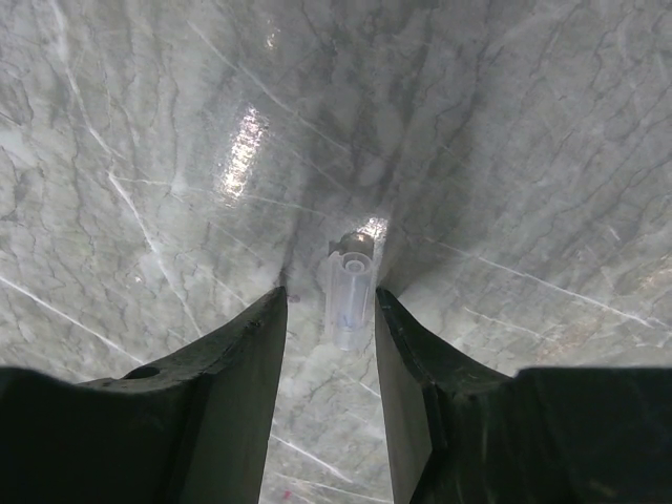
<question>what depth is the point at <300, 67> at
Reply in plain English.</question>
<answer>Along the camera's viewing axis, the point at <300, 67> is 102 mm out.</answer>
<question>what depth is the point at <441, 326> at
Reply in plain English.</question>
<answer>Along the camera's viewing axis, the point at <441, 326> is 156 mm out.</answer>
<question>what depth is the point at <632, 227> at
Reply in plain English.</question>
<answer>Along the camera's viewing axis, the point at <632, 227> is 121 mm out.</answer>
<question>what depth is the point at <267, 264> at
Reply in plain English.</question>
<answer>Along the camera's viewing axis, the point at <267, 264> is 146 mm out.</answer>
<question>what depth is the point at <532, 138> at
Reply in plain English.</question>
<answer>Along the camera's viewing axis, the point at <532, 138> is 107 mm out.</answer>
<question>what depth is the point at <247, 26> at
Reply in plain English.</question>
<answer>Along the camera's viewing axis, the point at <247, 26> is 97 mm out.</answer>
